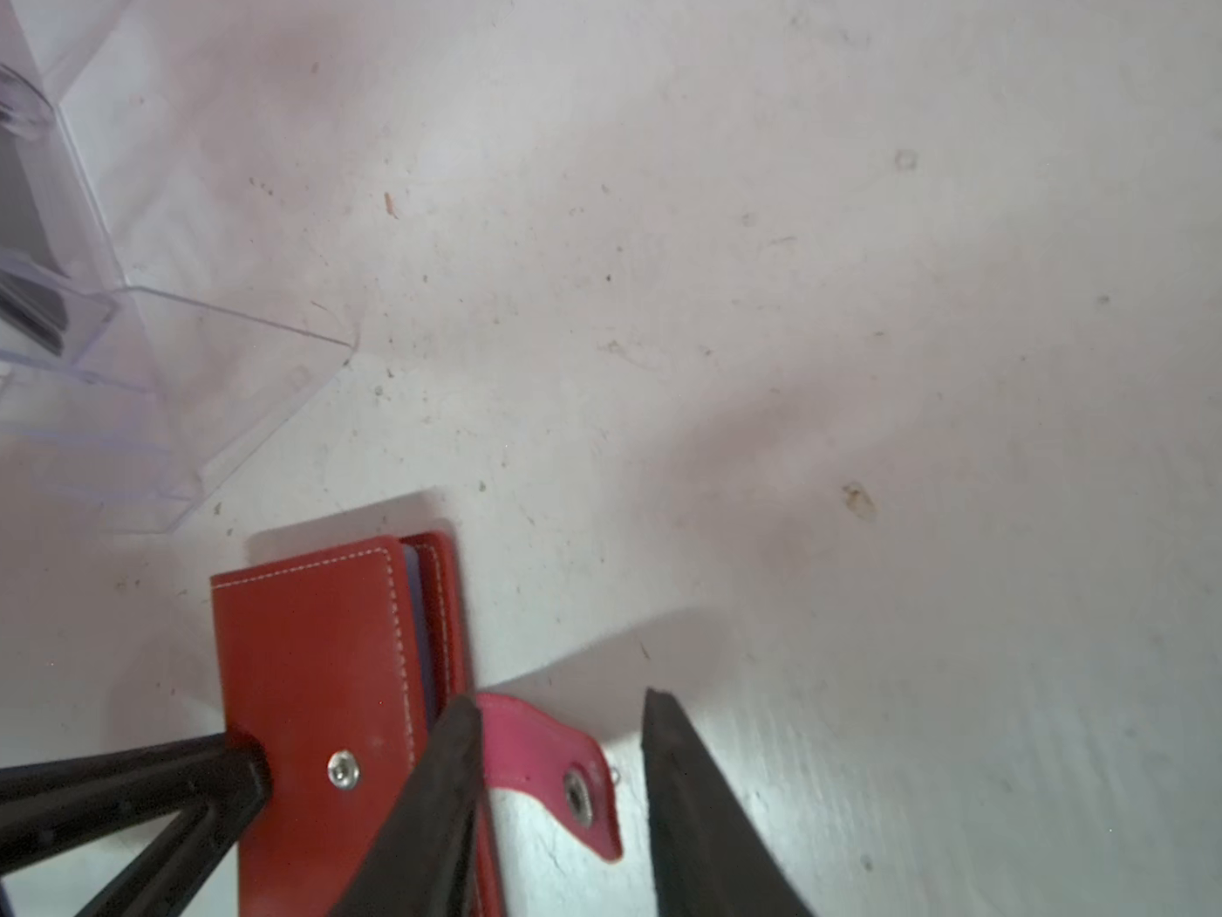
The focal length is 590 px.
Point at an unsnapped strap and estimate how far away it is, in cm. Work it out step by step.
Position in the image: (547, 745)
Endpoints: (534, 799), (578, 730)
Span in pixels = sqrt((578 - 534)^2 + (799 - 730)^2) = 82 px
Actual span ≈ 2.0 cm
Distance from the camera = focal length * actual span / span in pixels = 590 * 2.0 / 82 = 14.4 cm
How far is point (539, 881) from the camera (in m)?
0.14
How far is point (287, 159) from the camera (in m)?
0.20
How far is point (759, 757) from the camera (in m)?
0.13
